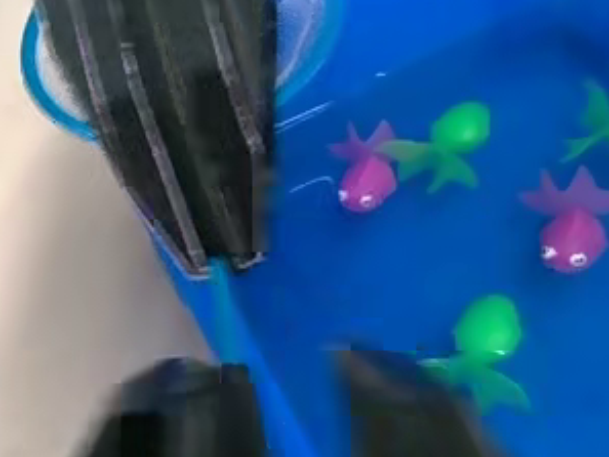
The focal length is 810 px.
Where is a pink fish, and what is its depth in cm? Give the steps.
Position in the image: (573, 240)
Endpoints: (525, 193), (606, 237)
Span in the image = √((606 − 525)² + (237 − 193)²) = 92 px
Real span ≈ 2.9 cm
Depth = focal length × real span ÷ span in the image = 810 × 2.9 ÷ 92 = 25.5 cm
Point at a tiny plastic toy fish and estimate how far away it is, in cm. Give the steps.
Position in the image: (486, 333)
Endpoints: (422, 360), (512, 352)
Span in the image = √((512 − 422)² + (360 − 352)²) = 90 px
Real span ≈ 2.5 cm
Depth = focal length × real span ÷ span in the image = 810 × 2.5 ÷ 90 = 22.5 cm
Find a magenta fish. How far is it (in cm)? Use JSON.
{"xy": [368, 183], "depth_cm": 26.5}
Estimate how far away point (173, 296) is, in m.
0.281
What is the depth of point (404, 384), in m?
0.080
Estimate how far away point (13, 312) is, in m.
0.304
